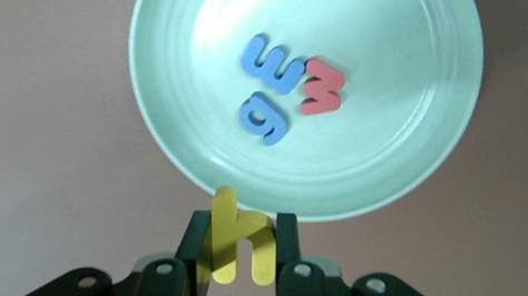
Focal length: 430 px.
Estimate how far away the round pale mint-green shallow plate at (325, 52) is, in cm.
24.1
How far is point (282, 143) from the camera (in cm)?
28.3
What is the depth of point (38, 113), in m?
0.308
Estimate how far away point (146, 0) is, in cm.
24.4
